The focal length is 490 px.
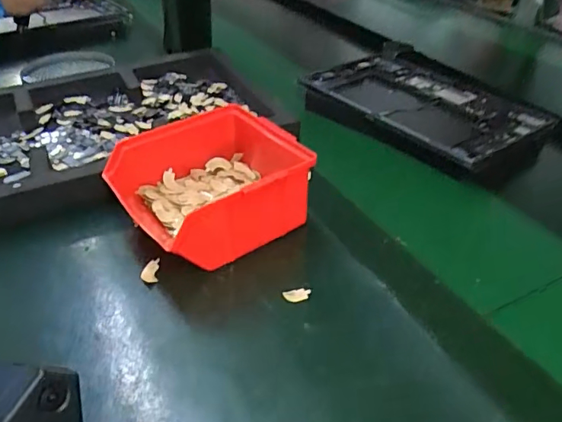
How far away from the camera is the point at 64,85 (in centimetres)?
56.8

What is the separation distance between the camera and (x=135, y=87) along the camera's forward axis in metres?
0.560

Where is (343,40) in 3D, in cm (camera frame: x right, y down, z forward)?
(11.4, -31.4, 89.9)

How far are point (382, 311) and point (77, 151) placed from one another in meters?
0.328

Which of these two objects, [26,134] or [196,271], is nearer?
[196,271]

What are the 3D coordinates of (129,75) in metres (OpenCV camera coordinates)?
(-0.180, -0.161, 0.577)

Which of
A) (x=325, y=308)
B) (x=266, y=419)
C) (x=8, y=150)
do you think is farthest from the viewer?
(x=8, y=150)

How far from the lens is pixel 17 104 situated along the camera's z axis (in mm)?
535

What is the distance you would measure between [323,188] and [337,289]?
0.425 feet

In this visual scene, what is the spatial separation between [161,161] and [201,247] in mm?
112

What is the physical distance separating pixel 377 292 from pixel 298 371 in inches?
3.24

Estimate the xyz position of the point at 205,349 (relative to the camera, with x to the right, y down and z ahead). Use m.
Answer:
(-0.049, 0.091, 0.321)

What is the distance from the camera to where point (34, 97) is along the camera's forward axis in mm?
562

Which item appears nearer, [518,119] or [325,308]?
[325,308]

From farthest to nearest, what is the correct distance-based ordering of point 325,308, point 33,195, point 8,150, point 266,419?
1. point 8,150
2. point 33,195
3. point 325,308
4. point 266,419

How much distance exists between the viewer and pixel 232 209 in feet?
1.102

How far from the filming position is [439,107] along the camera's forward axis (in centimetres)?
54.7

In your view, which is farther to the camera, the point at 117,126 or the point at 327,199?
the point at 117,126

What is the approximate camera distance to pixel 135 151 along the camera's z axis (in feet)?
1.307

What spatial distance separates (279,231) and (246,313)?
0.075 m

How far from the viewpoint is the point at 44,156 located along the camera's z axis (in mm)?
452

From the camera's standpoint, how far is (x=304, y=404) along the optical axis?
0.943ft

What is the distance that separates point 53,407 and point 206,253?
0.172 m
